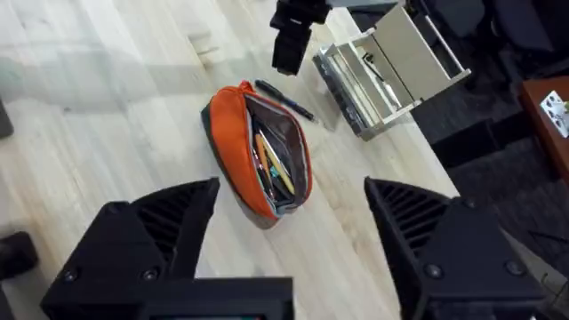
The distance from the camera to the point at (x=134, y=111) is 50.5 centimetres.
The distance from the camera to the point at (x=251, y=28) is 64.7 centimetres.
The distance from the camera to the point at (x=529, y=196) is 224.8 centimetres.
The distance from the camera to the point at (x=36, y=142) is 44.0 centimetres.
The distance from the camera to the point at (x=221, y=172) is 52.8 centimetres.
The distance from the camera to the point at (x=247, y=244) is 50.7 centimetres.
